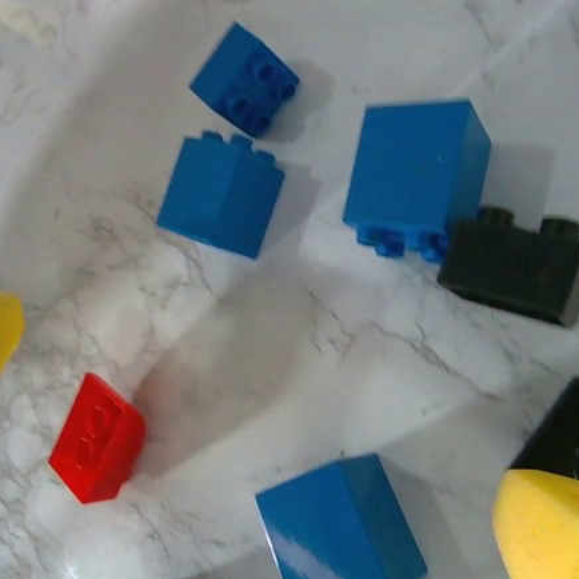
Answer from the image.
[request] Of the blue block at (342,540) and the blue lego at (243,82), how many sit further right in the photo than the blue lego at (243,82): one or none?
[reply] one
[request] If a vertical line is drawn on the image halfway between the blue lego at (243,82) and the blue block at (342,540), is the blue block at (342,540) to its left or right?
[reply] right
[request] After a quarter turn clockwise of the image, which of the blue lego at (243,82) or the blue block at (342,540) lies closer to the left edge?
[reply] the blue block
